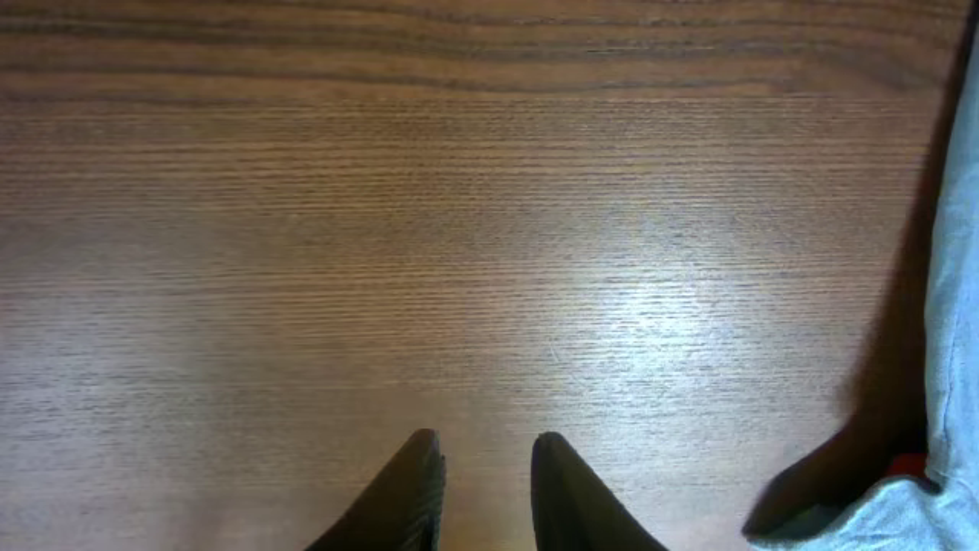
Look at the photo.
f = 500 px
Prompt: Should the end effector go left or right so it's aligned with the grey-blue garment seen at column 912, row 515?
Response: right

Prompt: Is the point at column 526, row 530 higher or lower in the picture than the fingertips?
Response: lower

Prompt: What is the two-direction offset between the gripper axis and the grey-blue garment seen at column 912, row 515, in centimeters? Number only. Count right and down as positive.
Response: 20.1, 12.8

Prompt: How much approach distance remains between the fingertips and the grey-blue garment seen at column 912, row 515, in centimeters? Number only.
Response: 9.4

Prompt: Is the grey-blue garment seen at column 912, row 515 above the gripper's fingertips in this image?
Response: no

